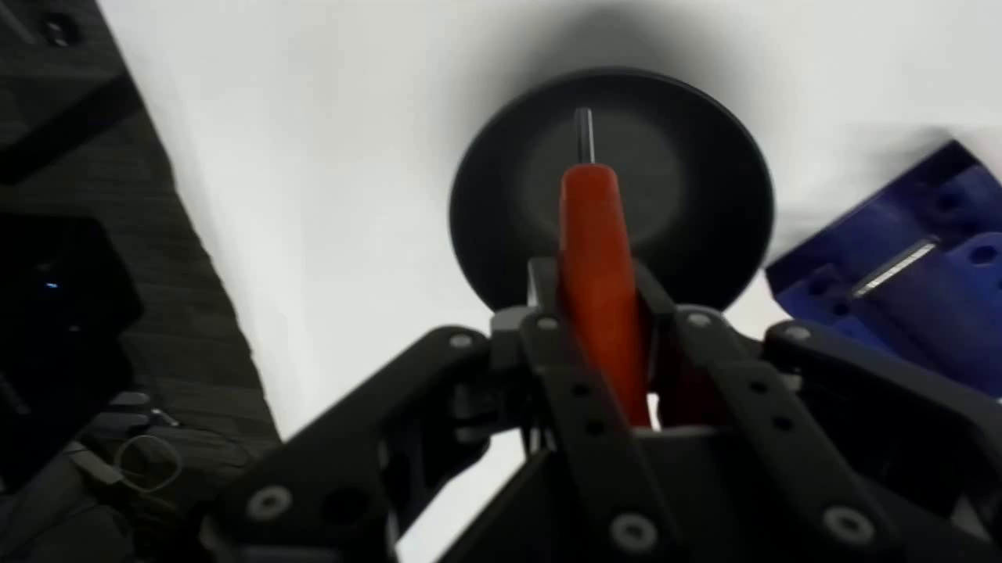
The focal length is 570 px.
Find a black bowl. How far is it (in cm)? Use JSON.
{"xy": [724, 195], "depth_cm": 32.3}
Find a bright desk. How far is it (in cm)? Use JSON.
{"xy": [352, 181], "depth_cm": 40.6}
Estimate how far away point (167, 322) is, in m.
1.755
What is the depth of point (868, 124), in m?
0.316
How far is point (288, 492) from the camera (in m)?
0.081
